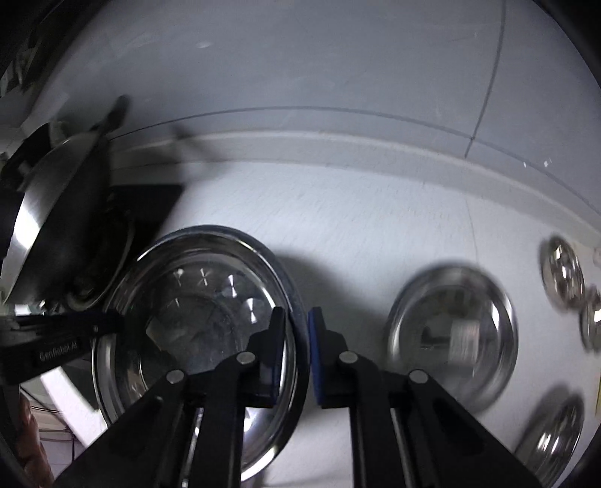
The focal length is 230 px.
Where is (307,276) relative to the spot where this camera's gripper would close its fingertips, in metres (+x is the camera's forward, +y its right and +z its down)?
(0.087, 0.009, -0.012)

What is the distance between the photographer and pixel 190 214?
0.884 ft

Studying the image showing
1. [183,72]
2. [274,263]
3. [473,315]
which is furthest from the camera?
[183,72]

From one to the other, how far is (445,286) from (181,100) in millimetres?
420

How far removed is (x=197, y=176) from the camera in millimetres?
304

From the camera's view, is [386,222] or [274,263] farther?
[386,222]

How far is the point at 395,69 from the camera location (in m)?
0.167

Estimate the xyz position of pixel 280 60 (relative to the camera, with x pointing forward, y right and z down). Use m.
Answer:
(0.191, -0.019, -0.215)

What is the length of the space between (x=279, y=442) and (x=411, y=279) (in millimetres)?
182

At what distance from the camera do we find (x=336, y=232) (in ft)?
0.777

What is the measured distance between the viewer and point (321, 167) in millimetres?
288

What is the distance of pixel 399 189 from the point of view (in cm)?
25.7

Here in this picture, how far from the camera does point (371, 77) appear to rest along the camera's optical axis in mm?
185

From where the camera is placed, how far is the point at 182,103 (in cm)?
26.3

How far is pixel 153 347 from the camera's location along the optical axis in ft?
0.430

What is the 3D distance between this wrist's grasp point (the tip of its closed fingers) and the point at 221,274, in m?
0.057

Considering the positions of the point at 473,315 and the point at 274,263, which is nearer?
the point at 274,263

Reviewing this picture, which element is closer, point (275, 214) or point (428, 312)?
point (428, 312)

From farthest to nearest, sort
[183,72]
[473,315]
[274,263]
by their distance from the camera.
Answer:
[183,72] → [473,315] → [274,263]

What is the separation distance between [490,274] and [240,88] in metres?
0.379

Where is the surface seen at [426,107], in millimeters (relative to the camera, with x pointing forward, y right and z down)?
(193, 148, -164)

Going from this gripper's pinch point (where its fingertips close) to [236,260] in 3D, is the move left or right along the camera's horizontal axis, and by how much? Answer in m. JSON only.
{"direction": "left", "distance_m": 0.039}

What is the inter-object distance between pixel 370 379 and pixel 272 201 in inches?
9.15

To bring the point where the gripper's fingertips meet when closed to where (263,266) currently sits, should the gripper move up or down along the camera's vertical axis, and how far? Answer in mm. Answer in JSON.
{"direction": "up", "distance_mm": 28}

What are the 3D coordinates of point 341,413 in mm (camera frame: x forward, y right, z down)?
(153, 37, 135)

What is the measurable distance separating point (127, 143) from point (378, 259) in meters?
0.528

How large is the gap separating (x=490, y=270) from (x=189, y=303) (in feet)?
0.984
